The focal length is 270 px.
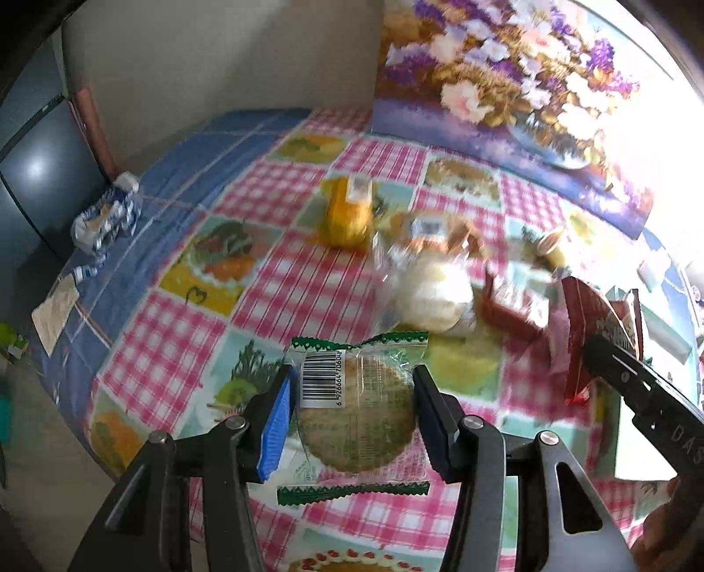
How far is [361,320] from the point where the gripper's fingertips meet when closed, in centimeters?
9.8

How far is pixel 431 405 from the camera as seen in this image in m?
0.085

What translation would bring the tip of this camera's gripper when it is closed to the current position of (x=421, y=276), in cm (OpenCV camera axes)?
(5.4, -5.4, 6.9)

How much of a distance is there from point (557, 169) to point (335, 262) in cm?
41.3

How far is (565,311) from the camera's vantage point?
21.1 cm

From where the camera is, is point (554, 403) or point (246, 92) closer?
point (554, 403)

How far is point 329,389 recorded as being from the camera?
0.103m

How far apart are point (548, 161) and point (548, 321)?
1.033ft

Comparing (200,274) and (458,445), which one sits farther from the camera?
(200,274)

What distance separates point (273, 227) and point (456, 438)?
27.5 cm

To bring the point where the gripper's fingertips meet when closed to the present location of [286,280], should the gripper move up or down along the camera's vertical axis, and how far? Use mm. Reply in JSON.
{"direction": "up", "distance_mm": 55}

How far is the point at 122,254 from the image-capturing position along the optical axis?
0.274 m

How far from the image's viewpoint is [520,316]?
19.8cm

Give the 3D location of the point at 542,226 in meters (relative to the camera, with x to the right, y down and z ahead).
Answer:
(0.265, -0.104, 0.293)

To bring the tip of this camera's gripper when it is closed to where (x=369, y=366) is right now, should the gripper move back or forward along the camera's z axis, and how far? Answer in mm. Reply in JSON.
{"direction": "back", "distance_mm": 24}

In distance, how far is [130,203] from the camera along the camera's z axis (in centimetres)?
27.9

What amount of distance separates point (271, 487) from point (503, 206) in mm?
405

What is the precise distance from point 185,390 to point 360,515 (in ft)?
0.564

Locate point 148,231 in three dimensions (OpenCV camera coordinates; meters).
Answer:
(-0.289, -0.101, 0.295)

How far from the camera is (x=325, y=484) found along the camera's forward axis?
0.087 m

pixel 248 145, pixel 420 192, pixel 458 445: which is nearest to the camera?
pixel 458 445

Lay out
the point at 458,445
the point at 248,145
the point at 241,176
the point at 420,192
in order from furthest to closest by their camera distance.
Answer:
the point at 248,145 → the point at 241,176 → the point at 420,192 → the point at 458,445

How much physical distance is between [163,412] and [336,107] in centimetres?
60.8

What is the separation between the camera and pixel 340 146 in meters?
0.378

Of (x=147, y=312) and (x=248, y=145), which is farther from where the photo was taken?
(x=248, y=145)

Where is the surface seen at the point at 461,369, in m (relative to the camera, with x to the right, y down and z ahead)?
(0.091, 0.055, 0.203)

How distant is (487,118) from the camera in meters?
0.315
